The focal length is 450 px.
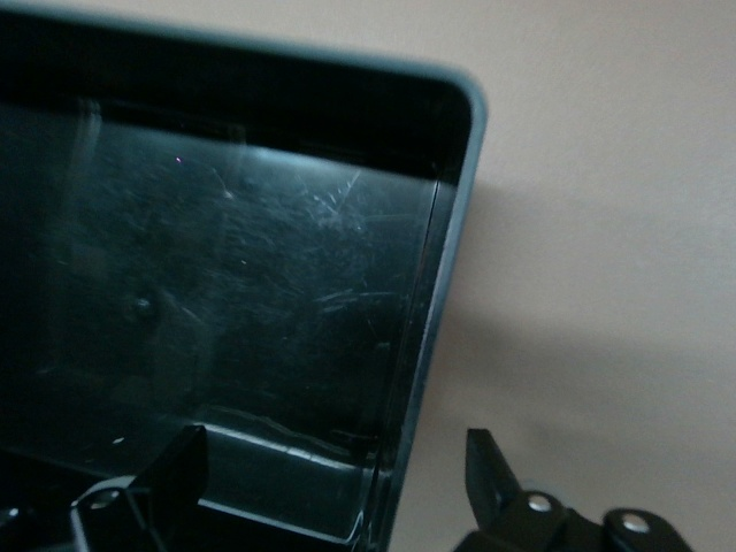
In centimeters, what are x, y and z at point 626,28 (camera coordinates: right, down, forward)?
(12.2, -12.0, 21.1)

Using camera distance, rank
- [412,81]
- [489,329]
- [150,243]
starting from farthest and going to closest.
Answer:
[150,243] > [489,329] > [412,81]

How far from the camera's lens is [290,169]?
0.240m

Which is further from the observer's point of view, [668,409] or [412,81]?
[668,409]

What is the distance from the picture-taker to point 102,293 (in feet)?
0.854

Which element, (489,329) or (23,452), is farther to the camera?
(23,452)

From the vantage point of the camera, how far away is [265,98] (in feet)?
0.646

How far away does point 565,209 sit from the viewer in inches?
8.74

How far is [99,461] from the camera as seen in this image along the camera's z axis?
0.883ft

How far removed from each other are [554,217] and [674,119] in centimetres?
7.2

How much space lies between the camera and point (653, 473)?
8.97 inches

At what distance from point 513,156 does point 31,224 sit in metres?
0.278

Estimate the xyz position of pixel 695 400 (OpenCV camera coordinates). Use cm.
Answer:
(16.4, 6.2, 22.2)

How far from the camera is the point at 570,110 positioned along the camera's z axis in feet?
0.714

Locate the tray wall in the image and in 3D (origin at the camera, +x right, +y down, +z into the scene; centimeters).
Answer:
(431,311), at (2.0, 1.1, 14.3)

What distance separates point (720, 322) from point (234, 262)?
0.829 feet

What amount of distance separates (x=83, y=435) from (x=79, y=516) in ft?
0.674

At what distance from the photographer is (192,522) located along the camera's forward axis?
0.243 meters
